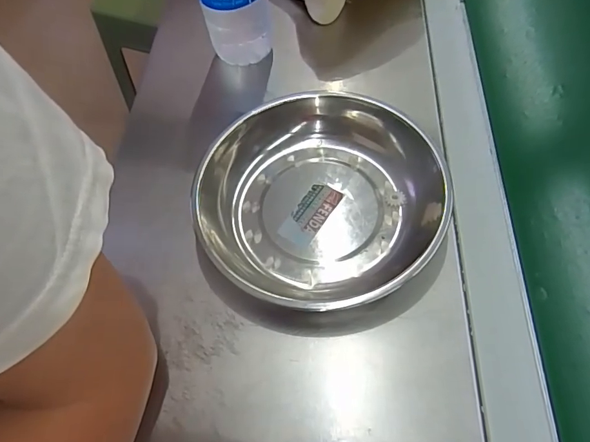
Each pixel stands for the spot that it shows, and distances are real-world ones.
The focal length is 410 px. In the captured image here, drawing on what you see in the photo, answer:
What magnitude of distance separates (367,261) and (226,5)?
0.256m

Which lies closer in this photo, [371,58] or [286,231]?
[286,231]

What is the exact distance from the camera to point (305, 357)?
283 millimetres

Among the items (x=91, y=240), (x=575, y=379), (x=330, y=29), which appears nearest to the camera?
(x=91, y=240)

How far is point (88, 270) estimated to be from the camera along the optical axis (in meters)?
0.186

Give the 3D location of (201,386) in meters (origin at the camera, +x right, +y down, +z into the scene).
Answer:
(-0.064, 0.114, 0.278)

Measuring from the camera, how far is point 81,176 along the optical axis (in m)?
0.197

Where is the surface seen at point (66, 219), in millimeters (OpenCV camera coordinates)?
(-101, 0, 182)

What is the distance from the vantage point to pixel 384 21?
20.84 inches

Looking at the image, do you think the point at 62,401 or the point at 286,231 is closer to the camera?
the point at 62,401

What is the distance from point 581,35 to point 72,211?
714 mm

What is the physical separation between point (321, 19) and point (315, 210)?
0.764 feet

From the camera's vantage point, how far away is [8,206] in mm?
156

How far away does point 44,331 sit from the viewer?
0.551 ft

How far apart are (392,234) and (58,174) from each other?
23.1 cm

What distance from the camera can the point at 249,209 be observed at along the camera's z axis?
0.346 meters

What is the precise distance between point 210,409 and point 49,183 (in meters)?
0.174

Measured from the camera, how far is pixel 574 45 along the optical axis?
625 millimetres

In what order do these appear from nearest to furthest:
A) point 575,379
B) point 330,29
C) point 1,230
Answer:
1. point 1,230
2. point 575,379
3. point 330,29

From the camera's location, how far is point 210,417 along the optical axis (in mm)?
267

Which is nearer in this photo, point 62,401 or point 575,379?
point 62,401

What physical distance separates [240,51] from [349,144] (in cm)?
15.7

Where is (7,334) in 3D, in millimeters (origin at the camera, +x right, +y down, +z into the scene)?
(-112, 44, 159)
